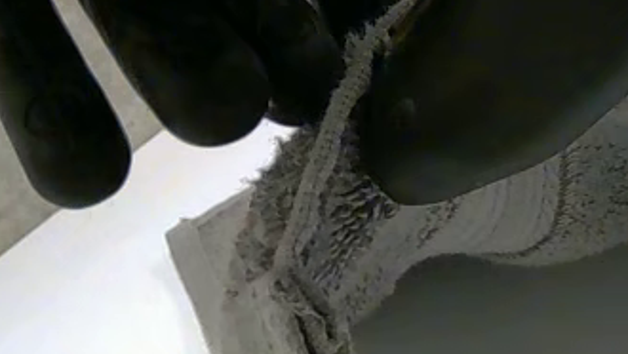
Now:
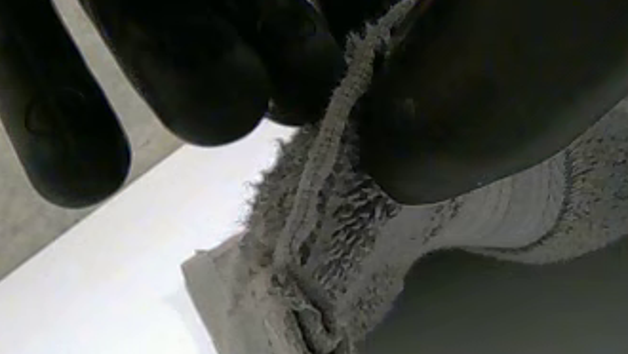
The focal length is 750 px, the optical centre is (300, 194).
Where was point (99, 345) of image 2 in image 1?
[84, 331]
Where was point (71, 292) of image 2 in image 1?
[55, 278]
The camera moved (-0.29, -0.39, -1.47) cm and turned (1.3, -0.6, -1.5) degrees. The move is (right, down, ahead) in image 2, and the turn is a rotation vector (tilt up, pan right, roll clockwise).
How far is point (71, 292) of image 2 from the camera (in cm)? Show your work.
Same point in image 1: (55, 278)
Lens distortion: small
Without the rotation = (55, 278) rotated by (-1.3, 0.6, 1.5) degrees = (61, 289)
Parallax in x = 61 - 71 = -10 px
Pixels from centre = 61 - 300 = -239 px
Depth = (focal length * move right - pixels from centre * move ahead) / parallax = (750 * (-0.29) - (-239) * (-1.47)) / (-10) = (-217.5 - 351.33) / (-10) = -568.83 / (-10) = 56.9 cm
